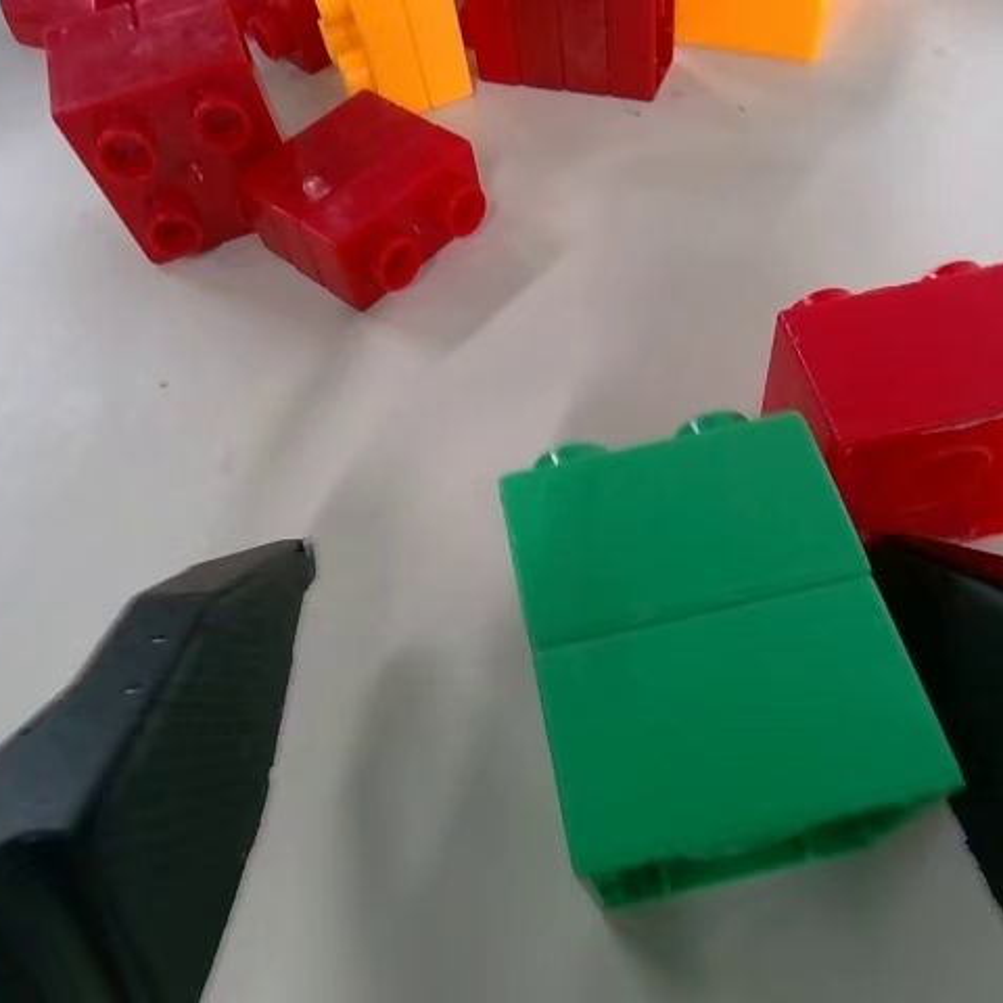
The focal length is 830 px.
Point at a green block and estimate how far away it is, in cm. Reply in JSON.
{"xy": [740, 719], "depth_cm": 7.1}
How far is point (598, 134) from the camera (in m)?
0.159
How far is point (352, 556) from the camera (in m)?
0.117
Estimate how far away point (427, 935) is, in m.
0.091
